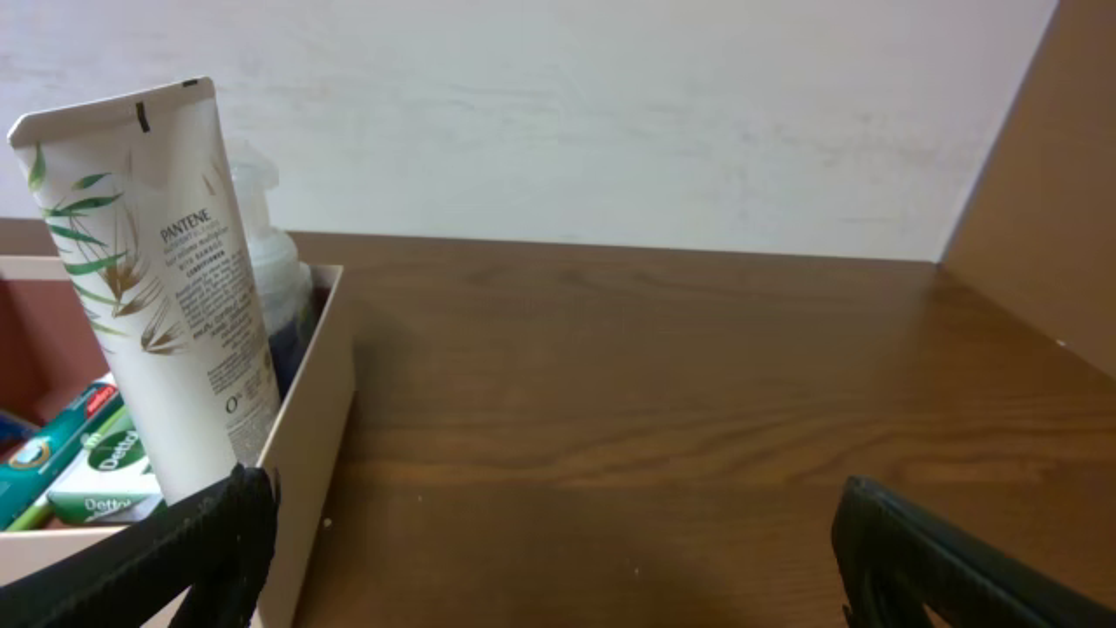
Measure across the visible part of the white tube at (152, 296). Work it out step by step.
Physical span ≈ 5.7 cm
Opposite edges: (86, 311), (252, 275)
Apparent span = √((252 − 86)² + (311 − 275)²) = 170 px
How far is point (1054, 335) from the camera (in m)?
0.541
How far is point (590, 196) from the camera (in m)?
0.609
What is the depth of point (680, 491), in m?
0.331
